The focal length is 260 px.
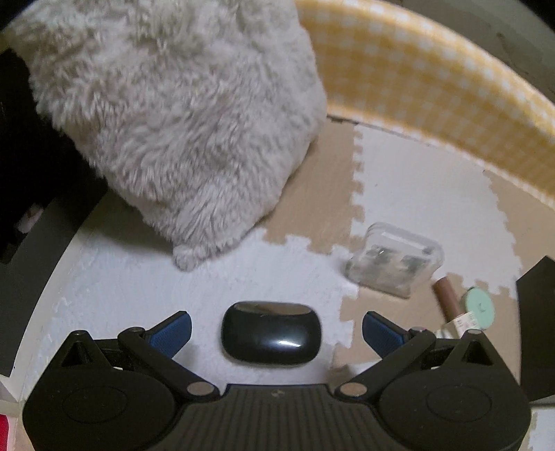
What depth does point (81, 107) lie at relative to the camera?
0.347 ft

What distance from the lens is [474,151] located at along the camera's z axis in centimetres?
37.8

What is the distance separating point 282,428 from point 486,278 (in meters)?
0.342

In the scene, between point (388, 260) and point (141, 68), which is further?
point (388, 260)

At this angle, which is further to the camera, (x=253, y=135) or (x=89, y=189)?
(x=89, y=189)

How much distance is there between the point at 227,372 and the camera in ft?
0.632

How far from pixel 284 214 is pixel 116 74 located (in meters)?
0.216

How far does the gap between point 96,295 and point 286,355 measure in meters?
0.196

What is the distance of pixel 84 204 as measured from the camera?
0.851 feet

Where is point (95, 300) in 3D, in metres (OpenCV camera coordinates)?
(-0.184, 0.049, 0.212)

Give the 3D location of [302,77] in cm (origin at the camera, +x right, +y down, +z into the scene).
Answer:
(2.7, -18.7, 23.1)

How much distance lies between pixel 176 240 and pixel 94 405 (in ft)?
0.619

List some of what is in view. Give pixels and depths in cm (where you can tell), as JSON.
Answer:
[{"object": "glossy black oval case", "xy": [271, 338], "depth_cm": 18.6}, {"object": "mint round lid", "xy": [480, 307], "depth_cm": 21.9}, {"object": "brown tube", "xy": [447, 298], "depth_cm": 22.2}, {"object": "clear plastic box", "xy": [394, 265]}, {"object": "fluffy white cushion", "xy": [180, 115], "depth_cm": 14.9}]

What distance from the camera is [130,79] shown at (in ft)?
0.375

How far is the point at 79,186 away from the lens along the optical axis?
24.2 centimetres

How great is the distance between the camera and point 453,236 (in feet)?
0.946

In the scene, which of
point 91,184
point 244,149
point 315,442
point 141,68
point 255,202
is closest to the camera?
point 315,442

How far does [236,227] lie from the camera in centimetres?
24.1
